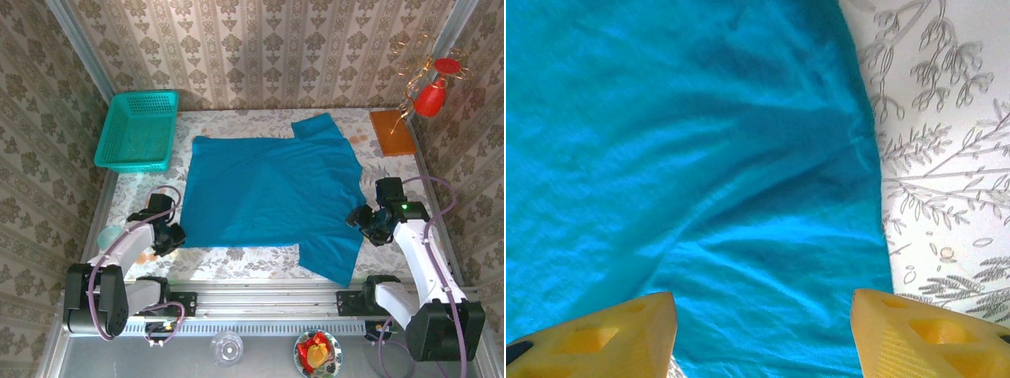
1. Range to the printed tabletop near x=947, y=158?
5.6 in
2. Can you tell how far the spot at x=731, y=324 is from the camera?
8.6 in
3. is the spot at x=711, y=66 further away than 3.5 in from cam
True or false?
true
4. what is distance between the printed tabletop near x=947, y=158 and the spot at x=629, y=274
8.8 in
